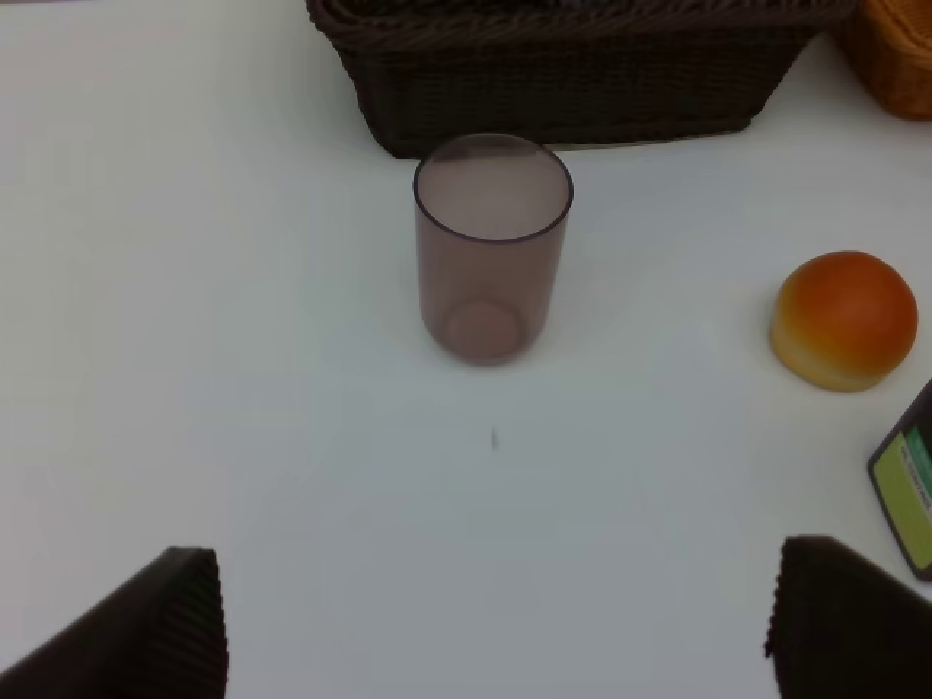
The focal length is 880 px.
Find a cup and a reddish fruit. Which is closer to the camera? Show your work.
Cup: at (491, 246), depth: about 35.2 cm
Reddish fruit: at (843, 322), depth: about 40.4 cm
Compare the depths: 35.2 < 40.4
Closer: cup
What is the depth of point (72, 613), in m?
0.351
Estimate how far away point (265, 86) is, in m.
0.556
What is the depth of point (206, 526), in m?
0.376
